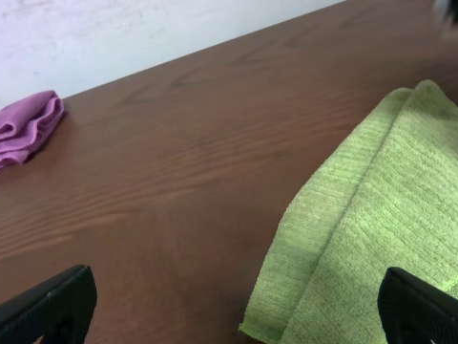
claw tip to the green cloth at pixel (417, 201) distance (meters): 0.22
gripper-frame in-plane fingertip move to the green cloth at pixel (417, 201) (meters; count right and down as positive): [0.15, 0.06]
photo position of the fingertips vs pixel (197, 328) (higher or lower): higher
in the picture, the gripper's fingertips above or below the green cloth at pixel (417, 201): below
